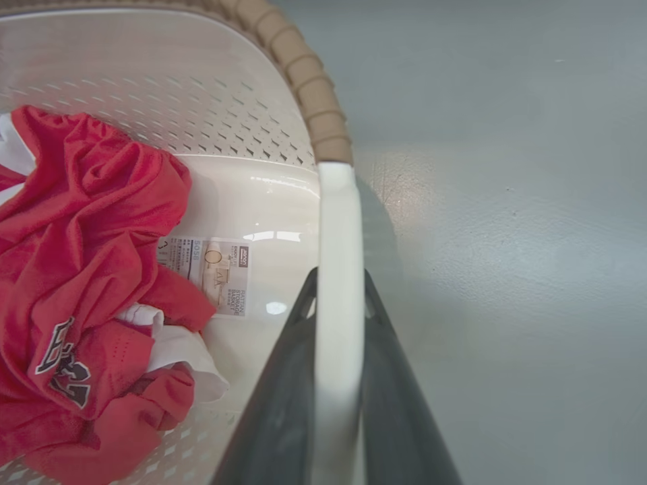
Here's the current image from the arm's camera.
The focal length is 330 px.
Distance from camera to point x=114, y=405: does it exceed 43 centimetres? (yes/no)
no
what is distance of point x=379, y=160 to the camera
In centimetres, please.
23.4 centimetres
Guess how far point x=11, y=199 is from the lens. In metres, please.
0.191 metres
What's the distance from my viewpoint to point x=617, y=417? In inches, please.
7.6 inches
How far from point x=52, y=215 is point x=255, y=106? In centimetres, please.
12.9 centimetres
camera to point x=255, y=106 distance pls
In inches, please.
6.3 inches
